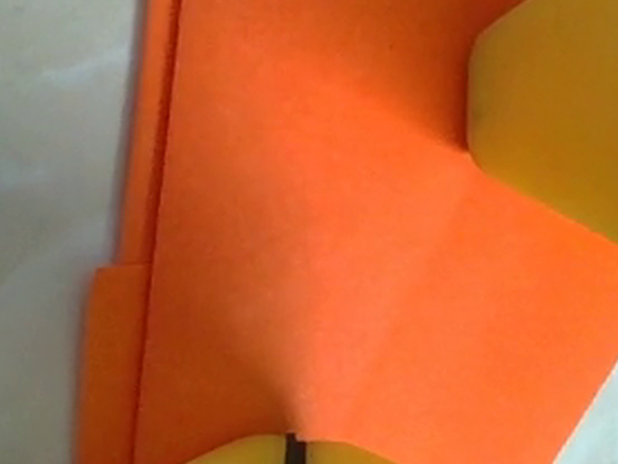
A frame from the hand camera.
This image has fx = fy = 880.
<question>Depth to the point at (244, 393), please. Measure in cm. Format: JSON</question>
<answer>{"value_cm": 9.3}</answer>
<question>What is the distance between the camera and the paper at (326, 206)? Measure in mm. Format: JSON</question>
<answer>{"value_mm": 96}</answer>
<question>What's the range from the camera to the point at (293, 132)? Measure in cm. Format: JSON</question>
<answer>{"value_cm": 9.1}</answer>
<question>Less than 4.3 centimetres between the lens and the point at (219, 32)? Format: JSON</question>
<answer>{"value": false}</answer>
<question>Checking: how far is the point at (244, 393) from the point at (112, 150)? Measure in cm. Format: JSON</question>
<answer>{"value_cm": 3.0}</answer>
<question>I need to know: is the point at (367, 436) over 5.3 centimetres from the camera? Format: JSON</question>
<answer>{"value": true}</answer>
